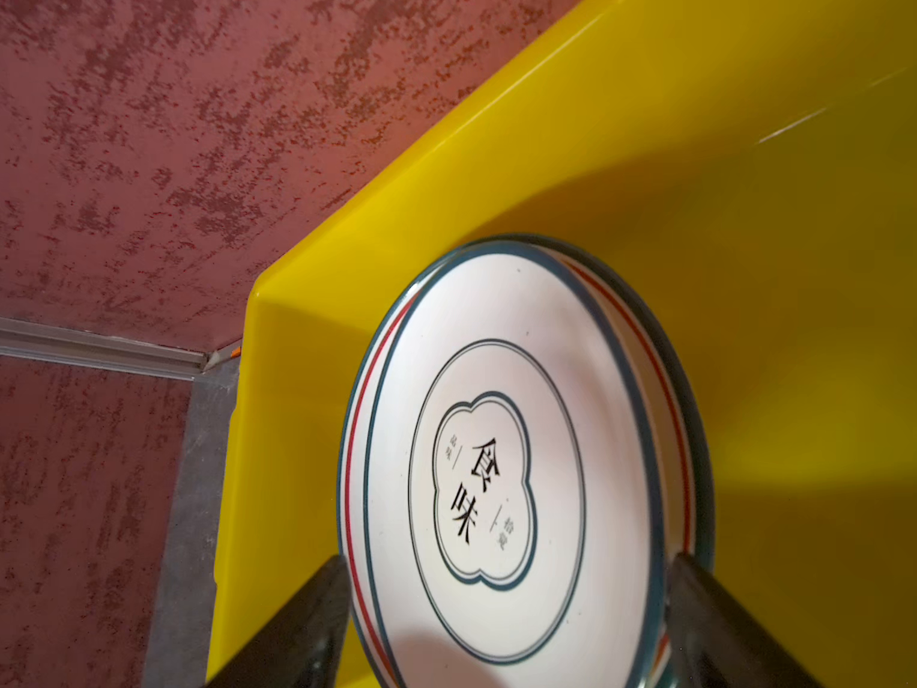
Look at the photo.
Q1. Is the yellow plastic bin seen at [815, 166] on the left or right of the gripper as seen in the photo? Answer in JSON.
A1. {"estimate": "right"}

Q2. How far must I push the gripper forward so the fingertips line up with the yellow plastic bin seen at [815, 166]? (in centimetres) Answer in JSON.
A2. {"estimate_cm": 11.5}

